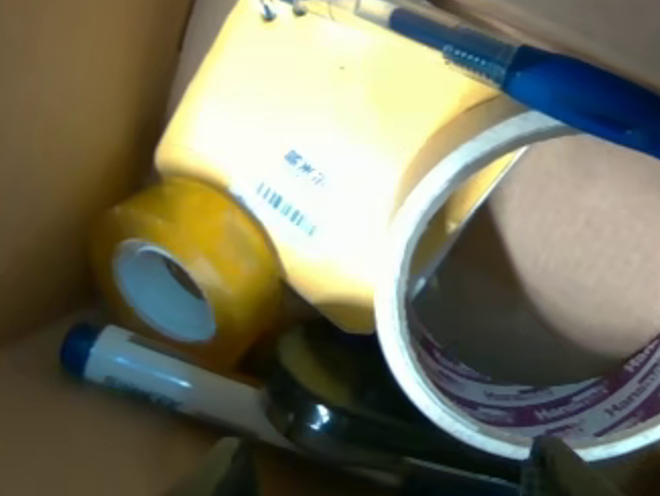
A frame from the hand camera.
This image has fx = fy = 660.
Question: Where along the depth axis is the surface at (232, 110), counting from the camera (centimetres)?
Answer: 17.6 cm

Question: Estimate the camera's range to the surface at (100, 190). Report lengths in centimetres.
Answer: 19.2 cm

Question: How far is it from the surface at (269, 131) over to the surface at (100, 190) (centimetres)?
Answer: 5.4 cm

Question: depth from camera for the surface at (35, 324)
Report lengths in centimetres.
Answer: 19.7 cm

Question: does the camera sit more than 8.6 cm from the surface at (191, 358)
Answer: Yes

